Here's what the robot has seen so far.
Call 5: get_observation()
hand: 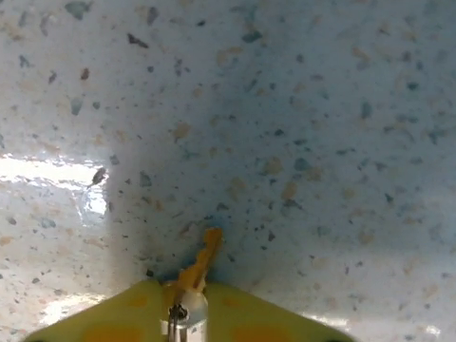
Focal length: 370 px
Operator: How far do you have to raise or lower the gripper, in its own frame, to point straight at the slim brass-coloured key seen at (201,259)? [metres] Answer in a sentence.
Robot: The tool-frame vertical offset from the gripper line to the slim brass-coloured key seen at (201,259) comes out to 0.014 m up.
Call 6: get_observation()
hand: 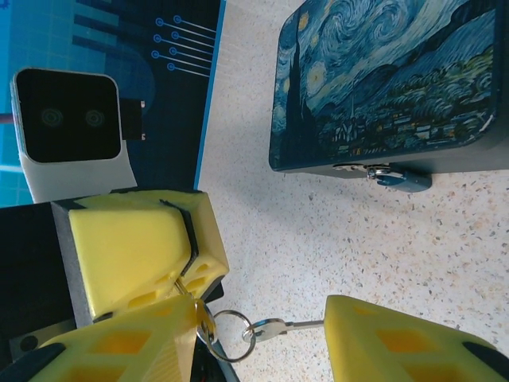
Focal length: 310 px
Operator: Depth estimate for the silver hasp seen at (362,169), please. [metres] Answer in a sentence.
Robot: The estimated depth of the silver hasp seen at (362,169) from the camera is 0.193 m.
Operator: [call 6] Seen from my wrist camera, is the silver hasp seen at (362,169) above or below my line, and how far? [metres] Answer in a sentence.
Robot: Measured in the wrist cam image, the silver hasp seen at (362,169)'s vertical distance from the end effector's aim line is 0.001 m up.
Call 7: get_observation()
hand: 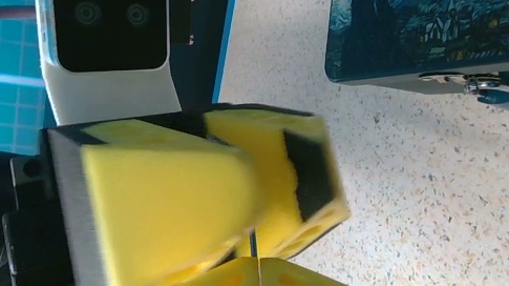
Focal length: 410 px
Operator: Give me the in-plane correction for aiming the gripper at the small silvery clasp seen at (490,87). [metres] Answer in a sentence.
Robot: To aim the arm at the small silvery clasp seen at (490,87), jog it 0.107 m to the right and 0.004 m up.
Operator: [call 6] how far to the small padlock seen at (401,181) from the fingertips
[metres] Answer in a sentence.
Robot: The small padlock seen at (401,181) is located 0.147 m from the end effector's fingertips.
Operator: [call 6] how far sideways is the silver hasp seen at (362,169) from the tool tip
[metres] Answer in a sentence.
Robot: Seen from the wrist camera, the silver hasp seen at (362,169) is offset from the fingertips by 0.065 m to the right.
